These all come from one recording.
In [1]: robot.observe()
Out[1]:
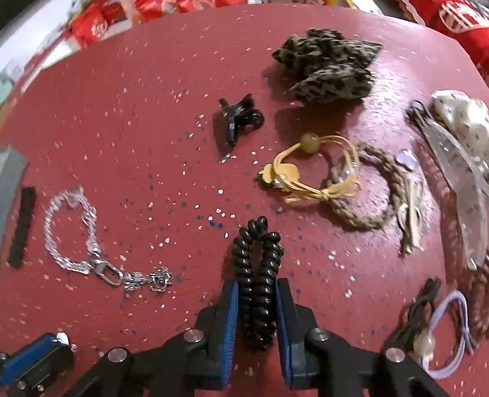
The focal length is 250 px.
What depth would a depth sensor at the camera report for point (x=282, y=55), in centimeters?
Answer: 18.1
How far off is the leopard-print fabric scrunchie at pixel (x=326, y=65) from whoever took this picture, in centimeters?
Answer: 15.8
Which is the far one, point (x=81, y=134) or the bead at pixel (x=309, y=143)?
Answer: point (x=81, y=134)
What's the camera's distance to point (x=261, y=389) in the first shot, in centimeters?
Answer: 10.7
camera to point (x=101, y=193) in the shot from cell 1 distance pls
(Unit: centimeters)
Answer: 17.5
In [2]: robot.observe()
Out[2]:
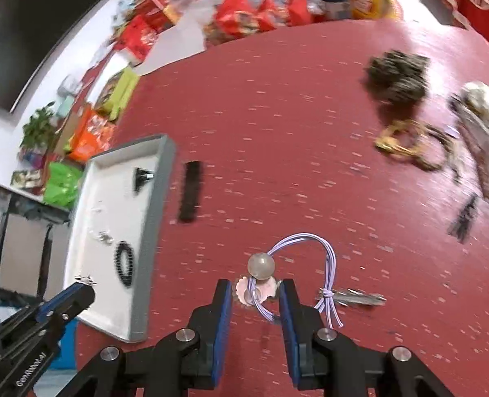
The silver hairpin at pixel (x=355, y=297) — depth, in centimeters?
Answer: 20.0
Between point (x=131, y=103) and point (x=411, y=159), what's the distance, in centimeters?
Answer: 53.4
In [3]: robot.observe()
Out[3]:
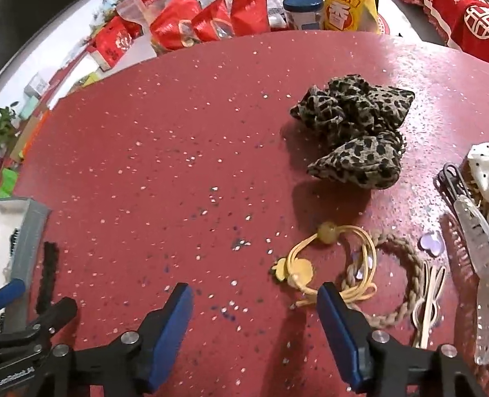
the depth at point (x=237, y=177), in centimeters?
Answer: 18.5
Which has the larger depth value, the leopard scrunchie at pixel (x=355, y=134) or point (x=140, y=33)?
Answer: point (x=140, y=33)
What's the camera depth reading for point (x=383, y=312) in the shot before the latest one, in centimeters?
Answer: 19.0
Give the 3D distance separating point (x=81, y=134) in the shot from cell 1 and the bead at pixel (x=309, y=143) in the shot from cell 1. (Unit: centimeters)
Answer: 21.8
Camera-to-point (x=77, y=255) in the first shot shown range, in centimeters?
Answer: 15.7
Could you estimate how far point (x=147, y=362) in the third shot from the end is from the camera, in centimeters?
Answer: 6.0
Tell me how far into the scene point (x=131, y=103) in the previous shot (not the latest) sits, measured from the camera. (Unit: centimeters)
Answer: 49.5
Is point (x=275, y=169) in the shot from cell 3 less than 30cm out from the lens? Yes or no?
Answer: Yes.
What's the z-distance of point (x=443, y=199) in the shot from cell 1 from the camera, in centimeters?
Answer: 13.6
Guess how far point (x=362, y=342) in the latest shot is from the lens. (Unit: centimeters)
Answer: 6.1
